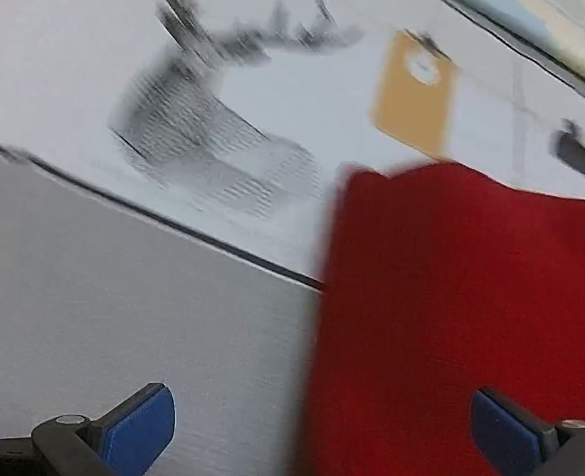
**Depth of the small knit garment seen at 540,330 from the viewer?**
Approximately 30.1 cm.

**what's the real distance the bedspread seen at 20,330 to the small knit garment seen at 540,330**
Close to 29.3 cm.

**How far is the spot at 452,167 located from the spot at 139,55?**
~21.3 cm

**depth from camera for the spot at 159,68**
The depth is 32.1 cm.

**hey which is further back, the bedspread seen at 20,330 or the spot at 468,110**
The spot at 468,110 is the more distant one.

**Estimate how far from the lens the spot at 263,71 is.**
It's about 34.7 cm away.

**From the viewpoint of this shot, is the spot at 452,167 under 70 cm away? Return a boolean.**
true

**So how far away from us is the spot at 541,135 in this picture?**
Close to 43.1 cm.

